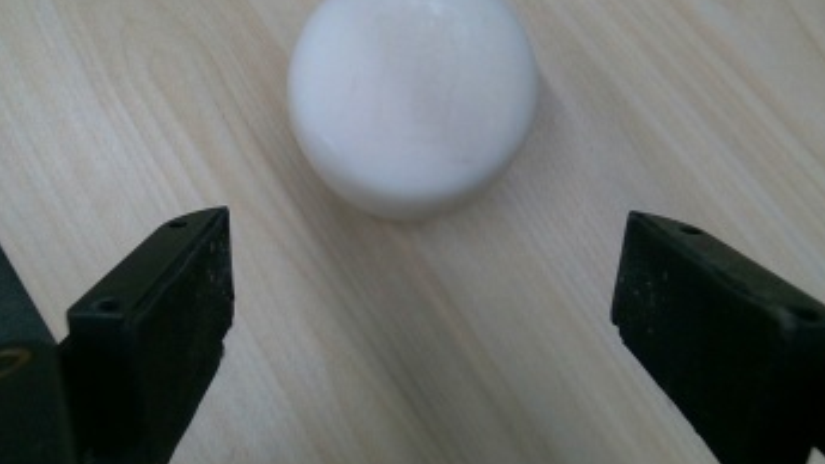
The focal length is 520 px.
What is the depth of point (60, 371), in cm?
6.1
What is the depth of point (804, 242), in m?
0.161
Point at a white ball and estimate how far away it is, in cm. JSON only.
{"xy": [412, 72], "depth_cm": 12.7}
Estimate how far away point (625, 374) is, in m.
0.157
